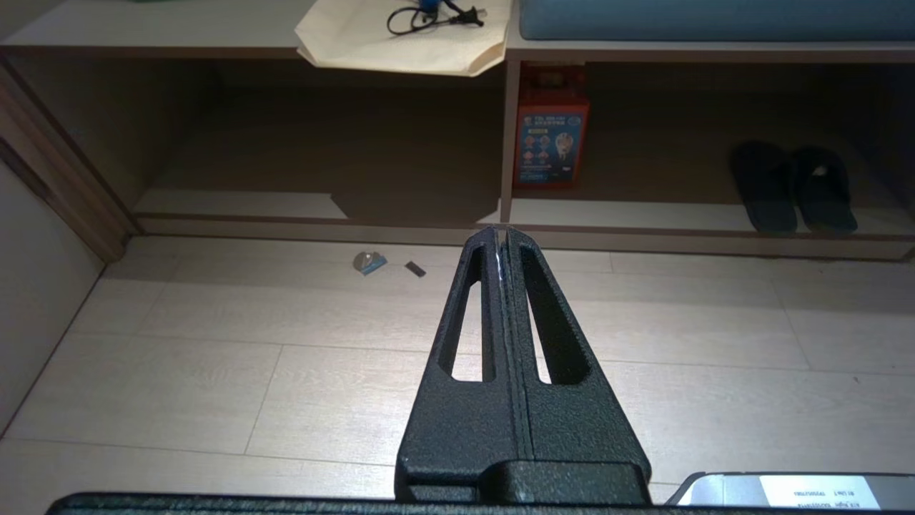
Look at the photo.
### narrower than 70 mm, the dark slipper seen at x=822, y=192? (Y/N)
N.

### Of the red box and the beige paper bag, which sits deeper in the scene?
The red box.

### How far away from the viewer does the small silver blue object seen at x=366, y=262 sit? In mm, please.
Approximately 975 mm.

